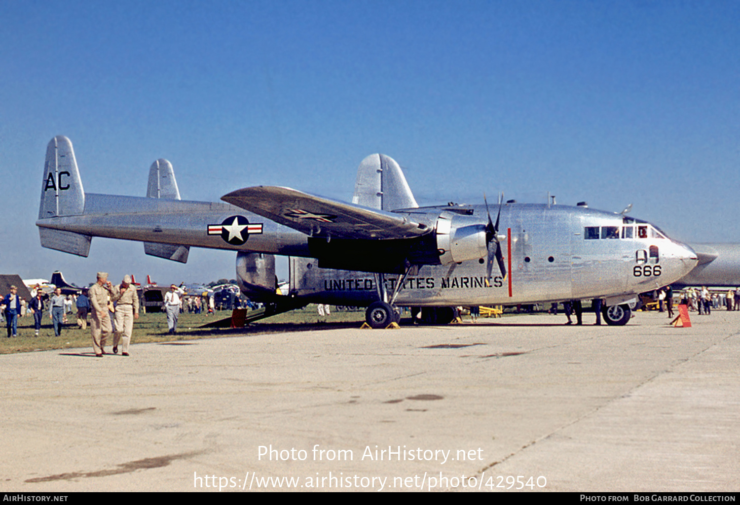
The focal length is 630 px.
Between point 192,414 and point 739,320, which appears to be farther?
point 739,320

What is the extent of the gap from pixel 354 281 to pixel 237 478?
19926 millimetres

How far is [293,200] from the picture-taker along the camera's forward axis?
18.5 meters

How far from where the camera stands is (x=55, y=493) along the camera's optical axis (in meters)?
4.34

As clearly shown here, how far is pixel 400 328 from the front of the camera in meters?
22.0

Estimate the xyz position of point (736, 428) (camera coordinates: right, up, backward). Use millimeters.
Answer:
(3408, -1641, -5848)

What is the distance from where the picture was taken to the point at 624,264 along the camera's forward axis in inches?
823

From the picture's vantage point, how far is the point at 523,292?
71.9 feet

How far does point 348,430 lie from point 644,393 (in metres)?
3.92

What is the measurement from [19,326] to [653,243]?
32197 mm

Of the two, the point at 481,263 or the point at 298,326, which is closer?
the point at 481,263

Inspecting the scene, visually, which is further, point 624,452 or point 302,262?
point 302,262

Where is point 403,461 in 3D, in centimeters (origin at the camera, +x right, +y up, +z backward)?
(27, -167, -502)

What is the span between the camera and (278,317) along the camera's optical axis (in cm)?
4309

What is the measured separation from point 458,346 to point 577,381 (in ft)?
19.5

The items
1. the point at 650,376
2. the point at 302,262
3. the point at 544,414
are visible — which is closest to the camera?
the point at 544,414

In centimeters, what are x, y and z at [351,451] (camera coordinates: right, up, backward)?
(-16, -169, -534)

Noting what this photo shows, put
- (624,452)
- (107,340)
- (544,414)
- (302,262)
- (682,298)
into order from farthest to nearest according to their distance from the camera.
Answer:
(682,298)
(302,262)
(107,340)
(544,414)
(624,452)

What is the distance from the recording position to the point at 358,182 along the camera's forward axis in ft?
85.7

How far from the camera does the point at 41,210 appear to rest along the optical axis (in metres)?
25.0

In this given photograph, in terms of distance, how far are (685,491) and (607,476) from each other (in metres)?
0.51

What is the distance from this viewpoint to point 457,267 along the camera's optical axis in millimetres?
22672

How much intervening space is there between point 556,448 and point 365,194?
69.7 ft
